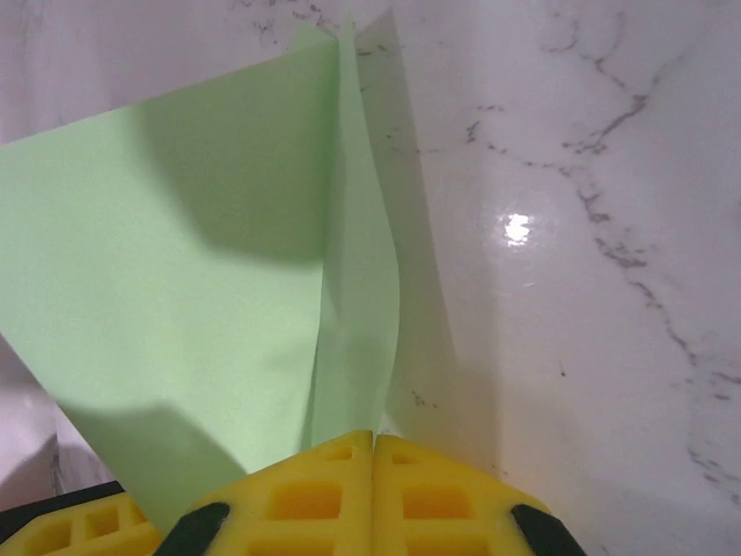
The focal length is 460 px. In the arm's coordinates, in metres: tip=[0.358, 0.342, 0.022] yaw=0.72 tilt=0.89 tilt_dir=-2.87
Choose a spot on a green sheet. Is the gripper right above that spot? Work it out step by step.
Green sheet: pixel (199, 277)
Going straight down, the gripper lands at: (397, 447)
Gap right in the image ≈ -0.034 m
Gap up in the image ≈ 0.036 m
Image right, in the arm's axes = (cos(yaw), sin(yaw)) = (cos(0.72), sin(0.72)) = (0.752, 0.659)
Image up, in the arm's axes = (-sin(yaw), cos(yaw)) = (-0.659, 0.752)
Move = gap right * image right + gap up * image up = -0.034 * (0.752, 0.659) + 0.036 * (-0.659, 0.752) = (-0.049, 0.005) m
Target = tip + move = (0.358, 0.342) + (-0.049, 0.005) = (0.309, 0.347) m
Length of the move = sqrt((-0.049)^2 + 0.005^2) = 0.049 m
Lined up (within 0.02 m)? 0.049 >= 0.02, so no
